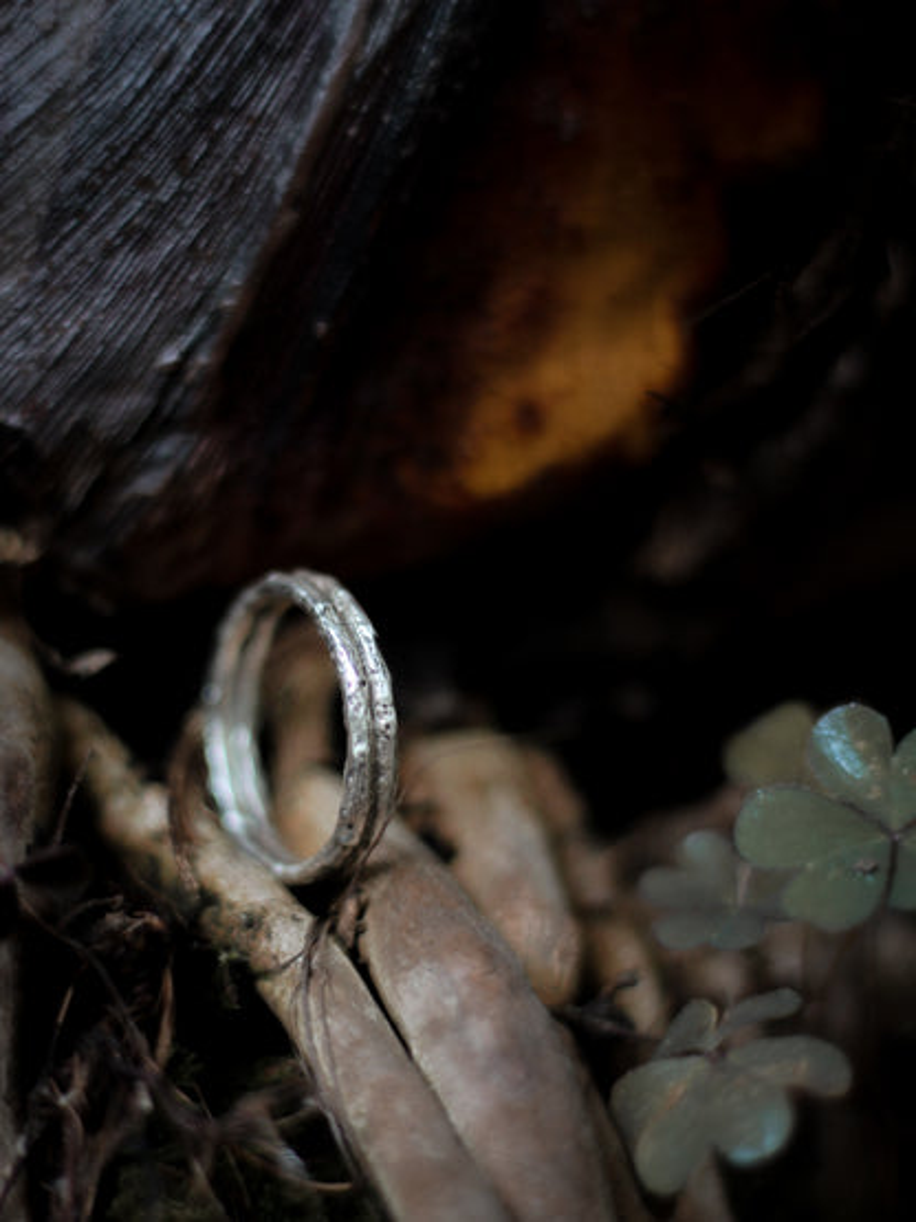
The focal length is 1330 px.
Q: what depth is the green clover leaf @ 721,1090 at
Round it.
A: 8 cm
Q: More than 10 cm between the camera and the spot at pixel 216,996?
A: nope
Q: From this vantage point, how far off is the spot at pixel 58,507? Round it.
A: 10 cm
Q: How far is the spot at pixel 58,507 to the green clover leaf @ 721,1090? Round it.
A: 6 cm
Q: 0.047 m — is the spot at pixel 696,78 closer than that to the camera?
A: nope
